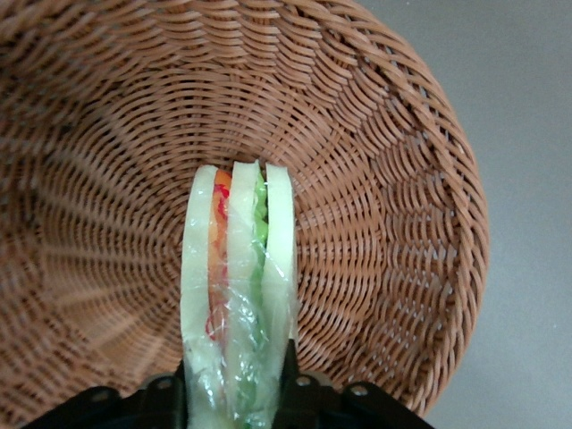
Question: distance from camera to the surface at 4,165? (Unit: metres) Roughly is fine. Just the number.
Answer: 0.18

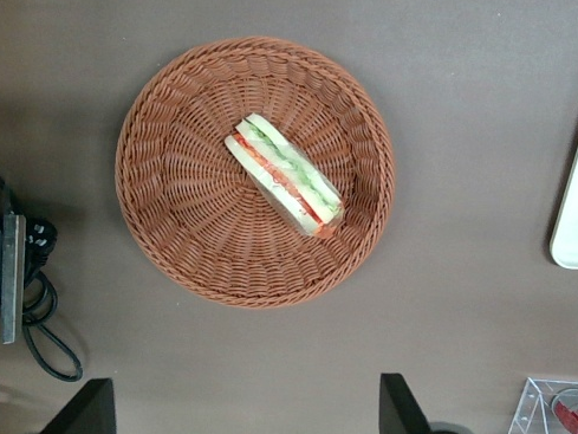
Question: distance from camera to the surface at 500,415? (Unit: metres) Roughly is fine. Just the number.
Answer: 0.66

